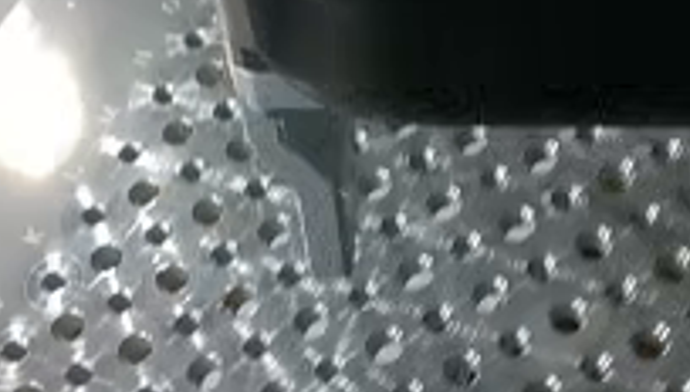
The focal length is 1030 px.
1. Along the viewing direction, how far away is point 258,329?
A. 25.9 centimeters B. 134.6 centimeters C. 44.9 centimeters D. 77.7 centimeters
A. 25.9 centimeters
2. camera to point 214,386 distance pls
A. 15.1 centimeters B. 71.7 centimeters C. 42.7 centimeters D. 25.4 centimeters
D. 25.4 centimeters
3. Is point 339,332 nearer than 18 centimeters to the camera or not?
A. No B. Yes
A. No
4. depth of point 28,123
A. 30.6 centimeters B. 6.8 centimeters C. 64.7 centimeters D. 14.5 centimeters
A. 30.6 centimeters
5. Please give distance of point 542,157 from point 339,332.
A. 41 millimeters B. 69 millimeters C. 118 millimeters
B. 69 millimeters
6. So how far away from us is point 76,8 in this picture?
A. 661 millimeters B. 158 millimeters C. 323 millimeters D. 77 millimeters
C. 323 millimeters
